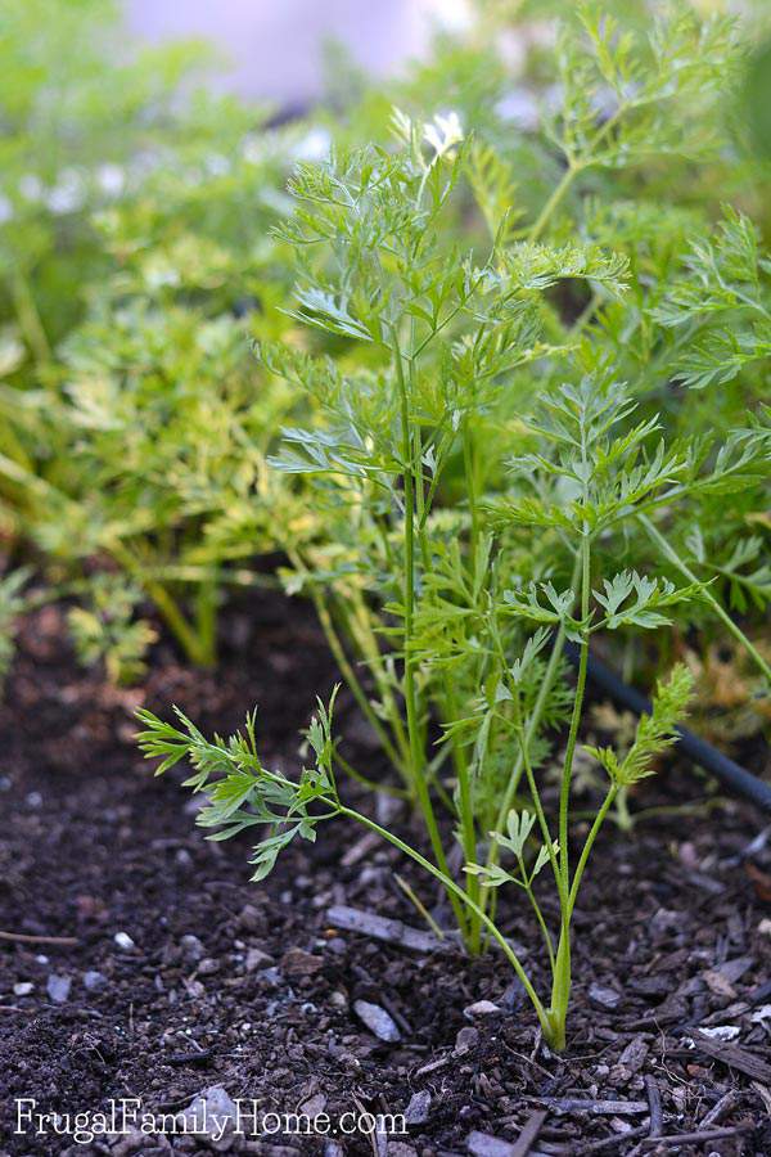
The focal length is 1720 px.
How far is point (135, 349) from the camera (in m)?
0.64
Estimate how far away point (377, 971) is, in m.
0.54
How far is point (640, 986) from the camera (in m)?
0.53
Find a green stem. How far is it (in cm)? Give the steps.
Position in the image: (409, 635)
Opposite edges: (393, 332), (465, 939)
Size in pixels = √((465 − 393)² + (939 − 332)²) = 611 px
Physical size ≈ 18.0 cm
Distance = focal length × physical size ÷ size in pixels = 1720 × 18.0 ÷ 611 = 50.7 cm
